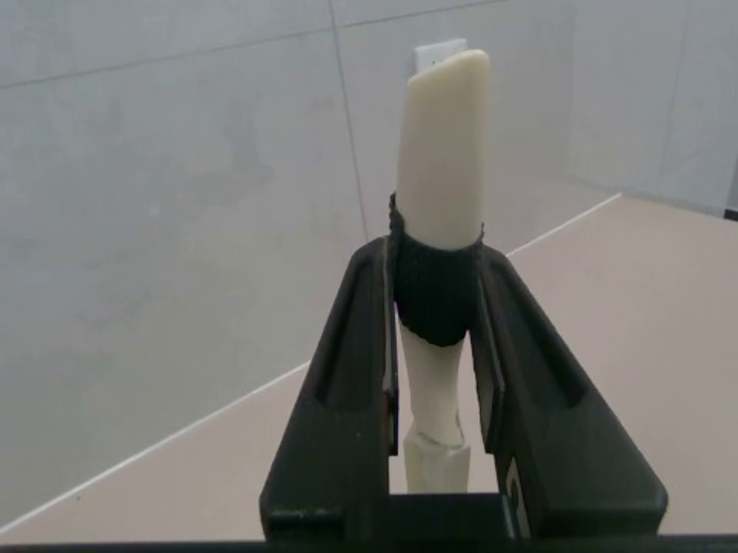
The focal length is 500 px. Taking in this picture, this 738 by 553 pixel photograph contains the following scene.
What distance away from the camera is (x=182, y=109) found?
42.5 cm

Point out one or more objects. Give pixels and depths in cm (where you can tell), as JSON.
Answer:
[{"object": "cream utensil", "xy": [445, 139]}, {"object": "beige countertop", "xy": [717, 307], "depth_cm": 58.8}, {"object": "grey tiled wall", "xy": [131, 229], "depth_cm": 43.8}]

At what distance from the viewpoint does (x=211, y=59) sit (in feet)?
1.391

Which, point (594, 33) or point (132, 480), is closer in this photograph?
point (132, 480)

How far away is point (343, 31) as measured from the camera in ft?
1.583

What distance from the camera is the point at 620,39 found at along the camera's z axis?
0.723 m

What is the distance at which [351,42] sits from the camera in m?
0.490

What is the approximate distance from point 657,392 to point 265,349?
16.15 inches

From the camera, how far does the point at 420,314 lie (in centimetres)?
9.9

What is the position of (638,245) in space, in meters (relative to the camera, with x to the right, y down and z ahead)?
(0.397, -0.046, 0.723)

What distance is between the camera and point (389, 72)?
52.8 cm

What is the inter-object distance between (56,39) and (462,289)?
39.2 cm

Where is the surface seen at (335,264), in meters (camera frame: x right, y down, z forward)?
(-0.037, -0.013, 0.576)

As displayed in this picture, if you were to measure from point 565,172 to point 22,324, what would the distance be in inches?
27.69

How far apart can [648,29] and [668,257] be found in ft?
1.174

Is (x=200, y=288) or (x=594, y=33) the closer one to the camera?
(x=200, y=288)

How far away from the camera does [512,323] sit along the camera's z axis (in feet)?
0.290
